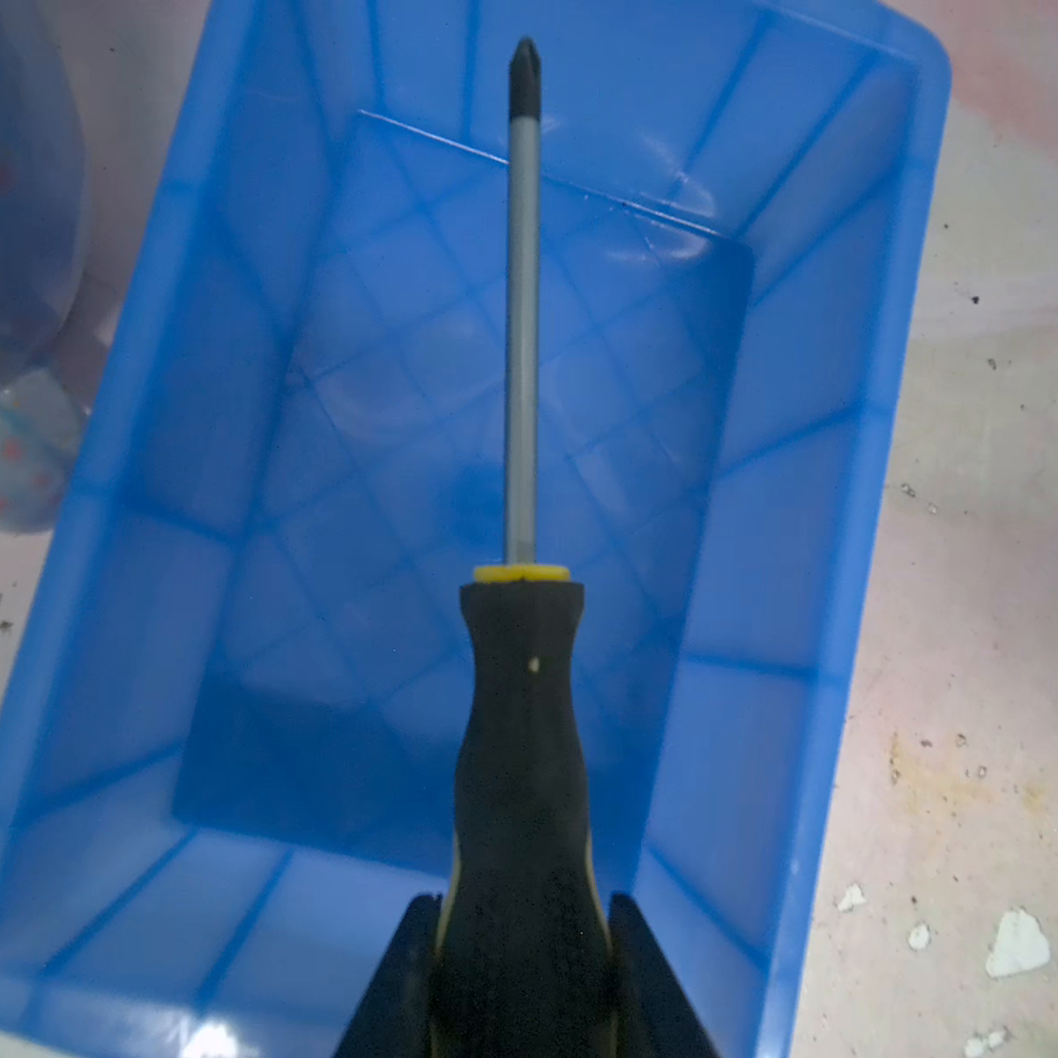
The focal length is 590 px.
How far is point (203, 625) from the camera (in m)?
0.135
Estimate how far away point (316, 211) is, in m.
0.143
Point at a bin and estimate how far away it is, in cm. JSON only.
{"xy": [877, 478], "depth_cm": 10.9}
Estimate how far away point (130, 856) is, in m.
0.122
